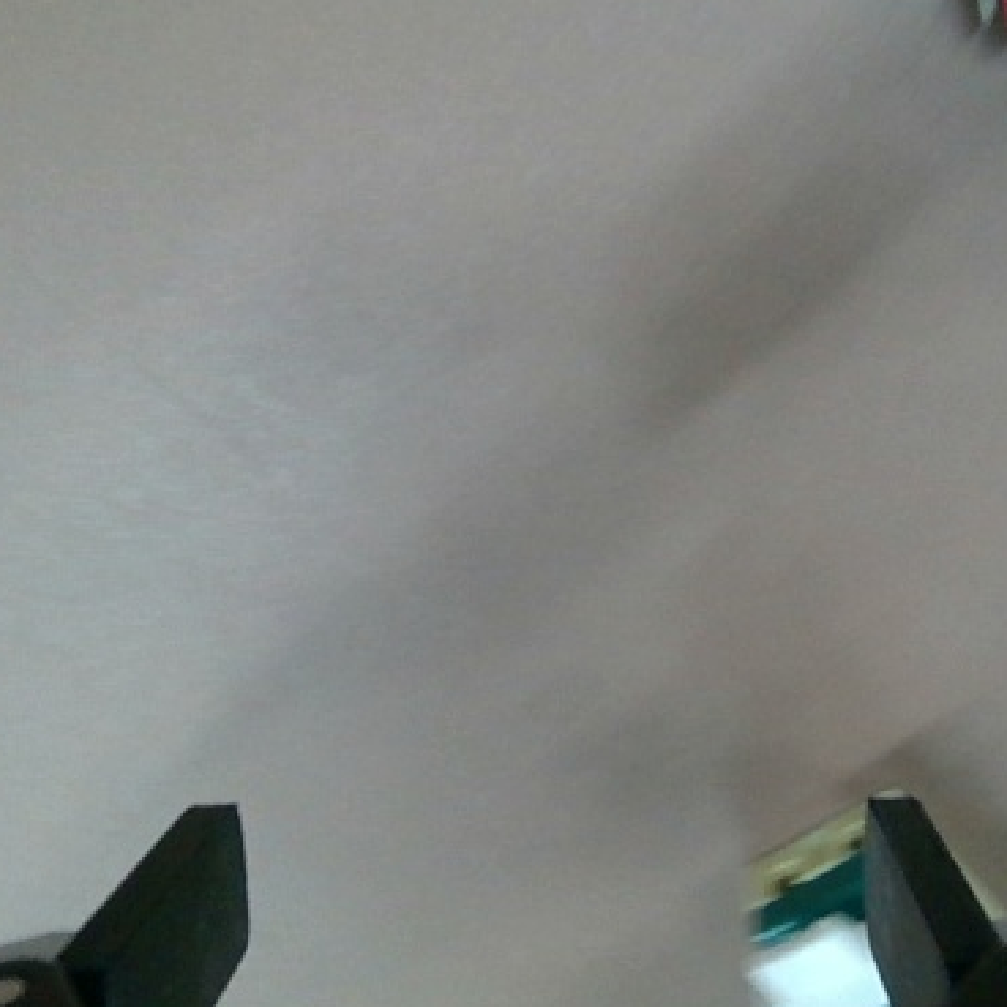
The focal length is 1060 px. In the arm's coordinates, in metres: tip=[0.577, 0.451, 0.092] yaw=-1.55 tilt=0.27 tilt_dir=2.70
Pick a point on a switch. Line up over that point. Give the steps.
Switch: pixel (817, 978)
Spot straight below the gripper: (622, 554)
Offset right in the image ≈ 0.048 m
Offset up in the image ≈ -0.088 m
Image right, in the arm's axes = (cos(yaw), sin(yaw)) = (cos(-1.55), sin(-1.55)) = (0.021, -1.000)
Image up, in the arm's axes = (-sin(yaw), cos(yaw)) = (1.000, 0.021)
Move = offset right × image right + offset up × image up = 0.048 × (0.021, -1.000) + (-0.088) × (1.000, 0.021) = (-0.087, -0.050) m
Target = tip + move = (0.577, 0.451) + (-0.087, -0.050) = (0.490, 0.401) m
Distance to move = √((-0.087)² + (-0.050)²) = 0.100 m
Lined up to begin with (within 0.02 m)? 0.100 ≥ 0.02, so no
